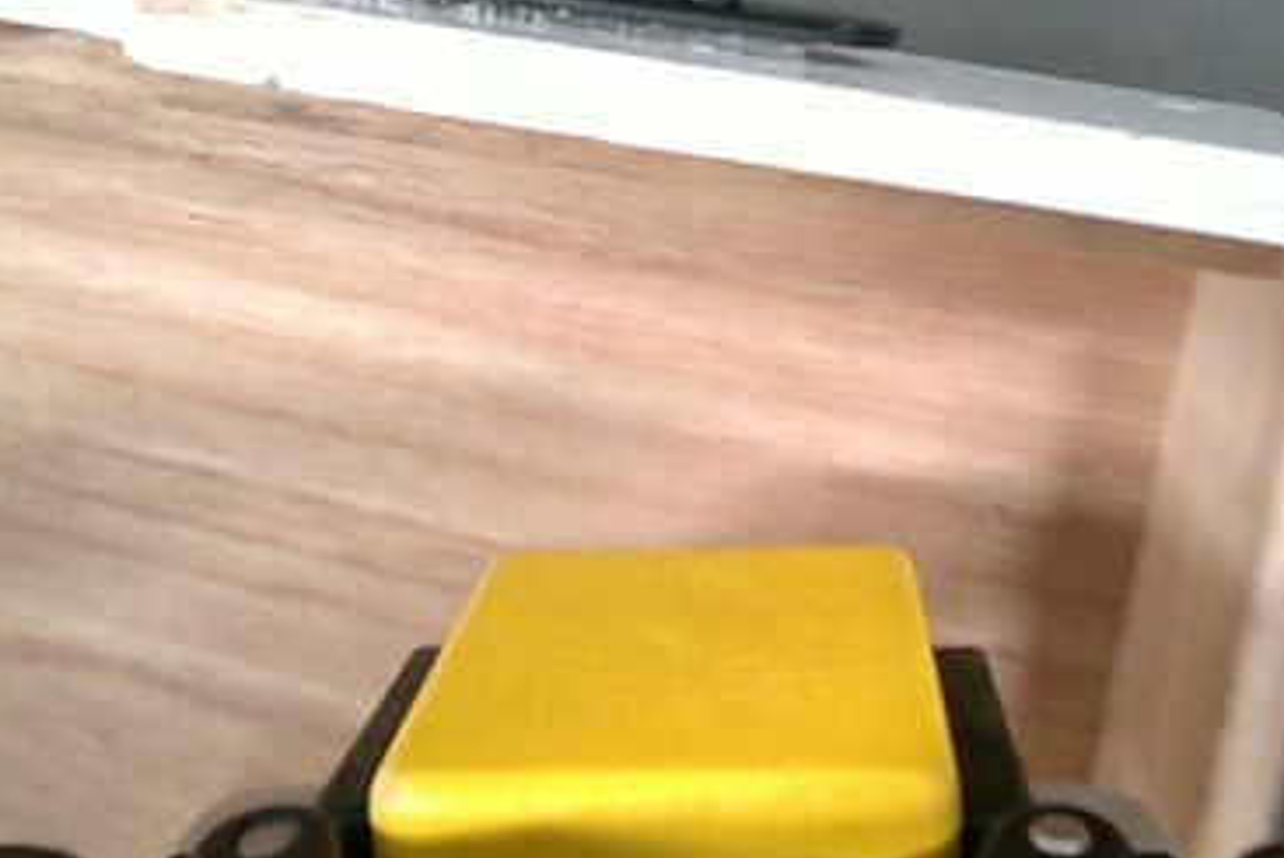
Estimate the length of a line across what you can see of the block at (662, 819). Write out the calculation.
Physical size ~ 4.9 cm
Edge pixels: (372, 819), (956, 819)
Size in the image = 956 - 372 = 584 px
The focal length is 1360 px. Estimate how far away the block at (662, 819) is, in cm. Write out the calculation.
Depth = focal length * physical size / size in the image = 1360 * 4.9 / 584 = 11.4 cm
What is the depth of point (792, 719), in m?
0.120
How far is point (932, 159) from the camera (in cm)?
13.4
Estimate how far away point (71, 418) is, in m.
0.211
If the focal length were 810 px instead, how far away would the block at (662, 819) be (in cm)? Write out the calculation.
Depth = focal length * physical size / size in the image = 810 * 4.9 / 584 = 6.8 cm
